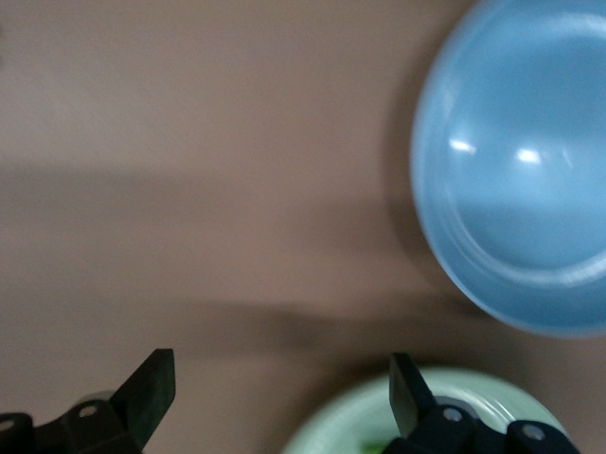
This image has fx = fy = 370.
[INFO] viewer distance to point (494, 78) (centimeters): 19.6
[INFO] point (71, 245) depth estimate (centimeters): 20.0
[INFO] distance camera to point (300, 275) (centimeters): 21.3
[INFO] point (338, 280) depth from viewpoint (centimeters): 21.5
